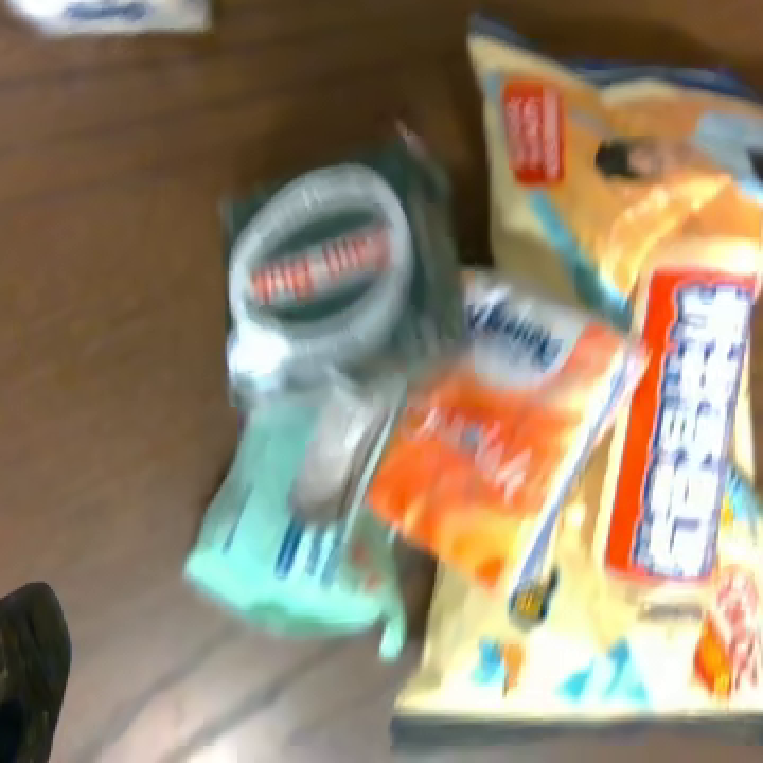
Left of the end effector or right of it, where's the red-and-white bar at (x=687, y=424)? Right
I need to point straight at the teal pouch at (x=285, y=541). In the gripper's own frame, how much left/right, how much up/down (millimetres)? 33 mm to the left, then 51 mm down
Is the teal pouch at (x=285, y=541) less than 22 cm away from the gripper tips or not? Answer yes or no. Yes
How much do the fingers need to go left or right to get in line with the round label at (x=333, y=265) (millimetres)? 19 mm to the left
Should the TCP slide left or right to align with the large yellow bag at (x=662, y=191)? Right
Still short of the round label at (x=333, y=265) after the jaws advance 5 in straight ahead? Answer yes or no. No
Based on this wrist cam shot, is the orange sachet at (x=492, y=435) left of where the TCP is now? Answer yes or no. No
